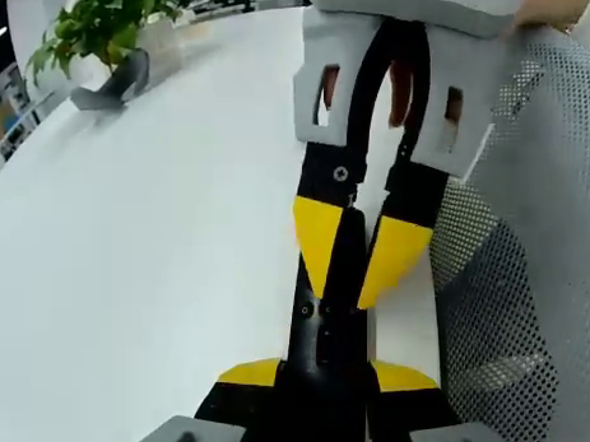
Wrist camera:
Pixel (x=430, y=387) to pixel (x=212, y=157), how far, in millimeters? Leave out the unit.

241

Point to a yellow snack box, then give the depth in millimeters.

not visible

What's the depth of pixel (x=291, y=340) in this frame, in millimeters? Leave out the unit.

115

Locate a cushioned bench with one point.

no cushioned bench in this image

